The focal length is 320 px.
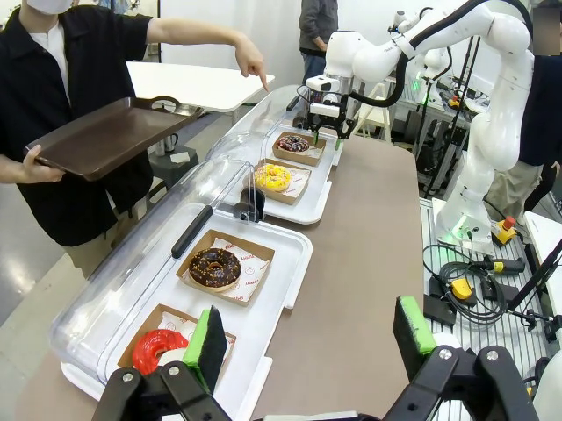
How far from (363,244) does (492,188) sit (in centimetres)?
111.6

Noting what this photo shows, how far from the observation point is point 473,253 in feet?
2.92

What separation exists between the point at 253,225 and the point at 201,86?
3.370 feet

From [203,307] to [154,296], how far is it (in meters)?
0.09

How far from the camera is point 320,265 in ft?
2.06

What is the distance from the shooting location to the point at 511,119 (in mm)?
650

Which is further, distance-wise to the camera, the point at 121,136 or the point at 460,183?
the point at 460,183

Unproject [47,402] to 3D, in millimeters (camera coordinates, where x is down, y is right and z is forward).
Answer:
(295, -366, 339)

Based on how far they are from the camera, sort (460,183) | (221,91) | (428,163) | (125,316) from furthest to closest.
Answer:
(428,163) > (221,91) > (460,183) > (125,316)

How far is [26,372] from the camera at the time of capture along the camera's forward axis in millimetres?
1031

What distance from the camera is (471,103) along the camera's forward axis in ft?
6.57

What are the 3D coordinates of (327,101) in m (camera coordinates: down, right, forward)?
(-0.296, 0.122, 0.786)

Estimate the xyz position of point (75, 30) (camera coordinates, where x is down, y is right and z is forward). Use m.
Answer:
(-0.377, -0.416, 0.474)

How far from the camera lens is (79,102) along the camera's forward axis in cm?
54.1

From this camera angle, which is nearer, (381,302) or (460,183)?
(381,302)

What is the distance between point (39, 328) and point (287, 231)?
1484 mm

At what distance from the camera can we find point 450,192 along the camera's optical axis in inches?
90.85

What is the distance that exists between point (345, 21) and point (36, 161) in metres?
2.92

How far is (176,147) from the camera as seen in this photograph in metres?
1.89

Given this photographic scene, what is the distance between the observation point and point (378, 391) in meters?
0.44

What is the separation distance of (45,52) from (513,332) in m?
1.29

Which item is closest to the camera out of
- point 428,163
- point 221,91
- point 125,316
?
point 125,316

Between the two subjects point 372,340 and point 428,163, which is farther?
point 428,163
